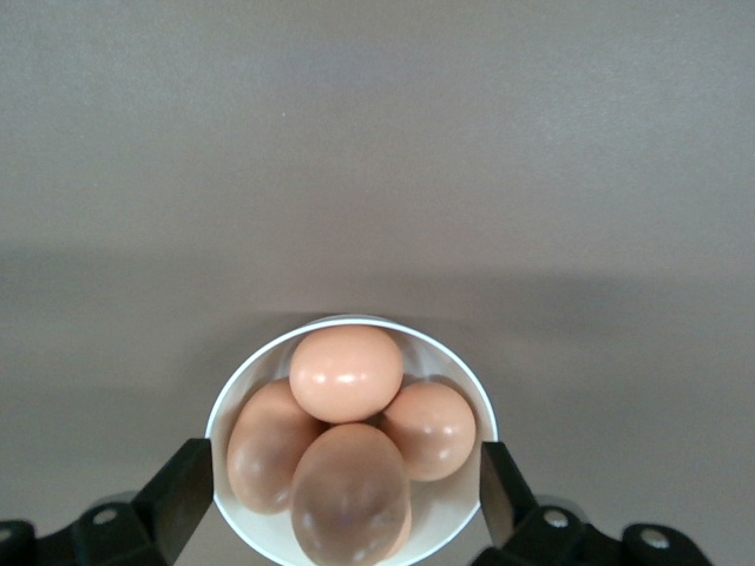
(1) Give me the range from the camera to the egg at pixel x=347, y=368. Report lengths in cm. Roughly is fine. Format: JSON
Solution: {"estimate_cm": 17}
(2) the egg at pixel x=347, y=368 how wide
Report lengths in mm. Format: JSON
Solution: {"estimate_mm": 44}
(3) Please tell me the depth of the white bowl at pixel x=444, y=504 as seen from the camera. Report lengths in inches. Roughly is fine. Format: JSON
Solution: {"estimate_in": 8}
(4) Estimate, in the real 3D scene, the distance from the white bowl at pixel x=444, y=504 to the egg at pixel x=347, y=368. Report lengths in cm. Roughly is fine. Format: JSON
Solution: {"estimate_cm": 8}
